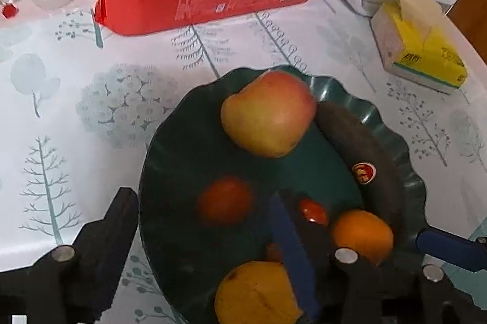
**For a two-finger grasp, how wide is the red tomato at (226, 202)? Roughly is fine.**
roughly 0.04 m

**Across, is the apple at (271, 114) bigger than 0.04 m? Write 1 for yes and 0 for no.**
1

**Give an estimate of the distance between the yellow fruit at (257, 308) and the apple at (271, 114). Roughly is fine.**
It's about 0.12 m.

**Need depth of the green plate from the camera. Roughly is fine.**
Somewhere near 0.18 m.

**How far is the green plate at (190, 256) located from the red tomato at (226, 202)? Roughly is fine.**
Just about 0.04 m.

